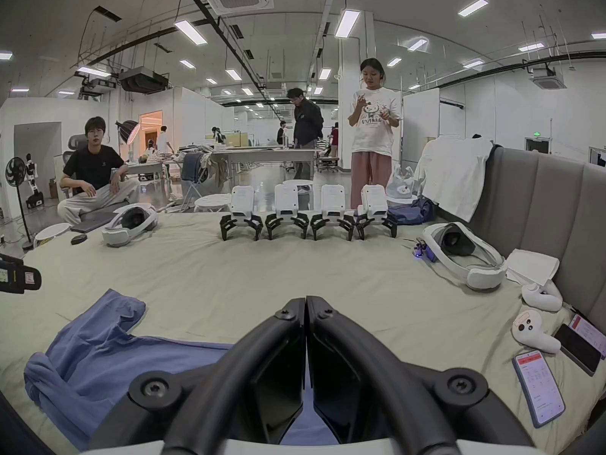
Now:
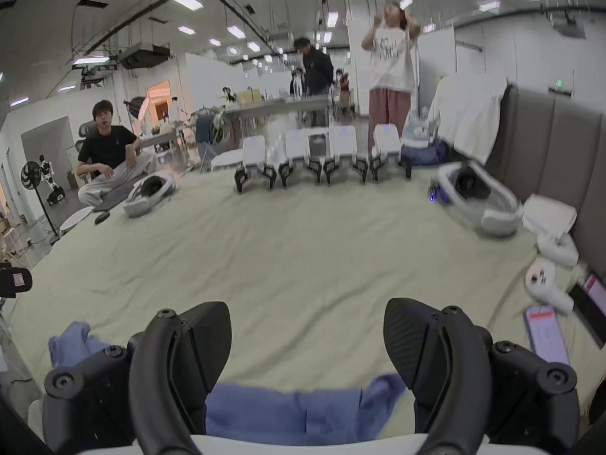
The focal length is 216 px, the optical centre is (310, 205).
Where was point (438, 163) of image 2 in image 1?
[423, 221]
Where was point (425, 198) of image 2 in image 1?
[411, 256]
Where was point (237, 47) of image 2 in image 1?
[232, 90]
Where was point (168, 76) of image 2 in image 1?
[162, 107]
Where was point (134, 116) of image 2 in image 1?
[124, 139]
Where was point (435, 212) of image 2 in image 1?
[421, 270]
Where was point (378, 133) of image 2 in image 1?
[366, 193]
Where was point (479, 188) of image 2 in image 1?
[463, 244]
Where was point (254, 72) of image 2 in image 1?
[244, 116]
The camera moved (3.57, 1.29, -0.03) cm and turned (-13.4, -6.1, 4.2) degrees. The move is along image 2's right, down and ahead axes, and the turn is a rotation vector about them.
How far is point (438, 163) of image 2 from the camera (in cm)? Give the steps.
Match in image 1: (423, 221)
Lens distortion: too large to triangulate
Estimated depth ≈ 79.4 cm
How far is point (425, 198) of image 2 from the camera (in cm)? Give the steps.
Match in image 1: (411, 256)
Lens distortion: too large to triangulate
Estimated depth ≈ 59.7 cm
